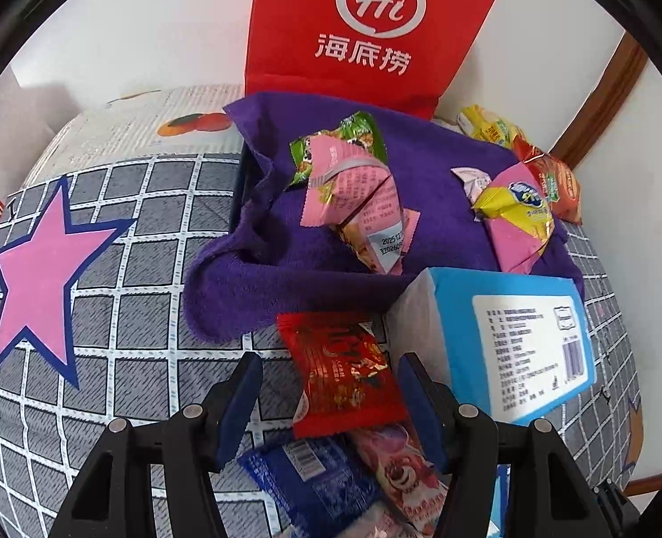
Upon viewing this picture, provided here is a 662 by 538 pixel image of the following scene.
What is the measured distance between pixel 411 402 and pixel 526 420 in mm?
69

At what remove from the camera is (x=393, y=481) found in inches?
3.90

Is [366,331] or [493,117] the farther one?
[493,117]

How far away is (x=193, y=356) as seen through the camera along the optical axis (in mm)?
126

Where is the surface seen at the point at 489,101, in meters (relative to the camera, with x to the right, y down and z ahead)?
(0.291, -0.316, 0.371)

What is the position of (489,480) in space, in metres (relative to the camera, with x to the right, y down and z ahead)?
(0.038, 0.049, 0.042)

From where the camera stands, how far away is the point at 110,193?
16.1 centimetres

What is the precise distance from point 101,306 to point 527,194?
344 millimetres

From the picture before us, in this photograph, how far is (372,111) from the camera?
0.244m

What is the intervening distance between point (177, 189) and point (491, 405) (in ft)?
0.776

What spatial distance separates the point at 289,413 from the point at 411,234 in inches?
5.52

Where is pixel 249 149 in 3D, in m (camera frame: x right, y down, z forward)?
(-0.056, -0.084, 0.171)

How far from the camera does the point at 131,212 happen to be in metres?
0.159

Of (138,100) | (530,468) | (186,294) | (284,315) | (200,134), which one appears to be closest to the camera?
(530,468)

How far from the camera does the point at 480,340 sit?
0.105 m

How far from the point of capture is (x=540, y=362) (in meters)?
0.108

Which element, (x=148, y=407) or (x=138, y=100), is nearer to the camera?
(x=148, y=407)

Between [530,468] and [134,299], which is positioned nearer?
[530,468]

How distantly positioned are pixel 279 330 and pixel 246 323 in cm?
1.9

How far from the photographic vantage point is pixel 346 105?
0.237 meters

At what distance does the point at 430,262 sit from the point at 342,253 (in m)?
0.068

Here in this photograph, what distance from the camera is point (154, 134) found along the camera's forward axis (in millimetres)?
213

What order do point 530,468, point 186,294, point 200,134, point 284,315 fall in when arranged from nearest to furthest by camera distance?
1. point 530,468
2. point 186,294
3. point 284,315
4. point 200,134
